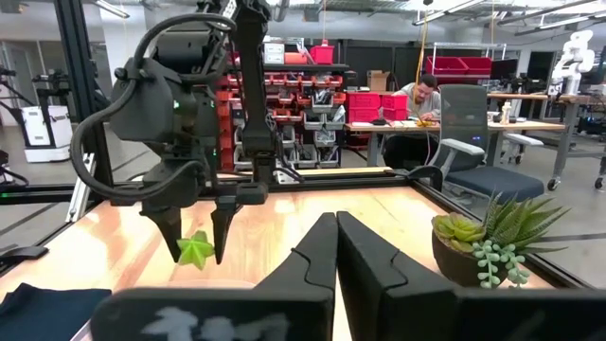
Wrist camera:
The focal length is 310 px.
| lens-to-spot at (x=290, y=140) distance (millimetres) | 2358 |
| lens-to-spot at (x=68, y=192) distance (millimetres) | 652 |
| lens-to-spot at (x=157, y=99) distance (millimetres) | 273 |
